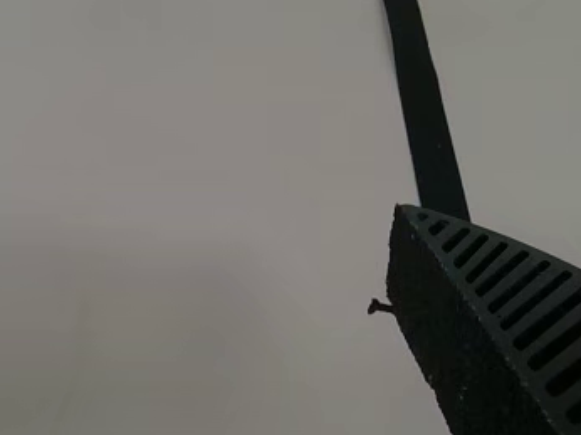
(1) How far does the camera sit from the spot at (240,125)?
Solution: 37.9 cm
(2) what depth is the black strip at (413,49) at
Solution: 43.3 cm
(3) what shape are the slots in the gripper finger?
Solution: they're long and narrow with rounded ends.
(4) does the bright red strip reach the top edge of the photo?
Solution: it does reach the top edge, but the strip is black, not red.
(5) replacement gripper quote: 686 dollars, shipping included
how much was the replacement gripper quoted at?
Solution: 686 dollars
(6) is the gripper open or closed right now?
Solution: can't tell, since only one of its fingers is in view.
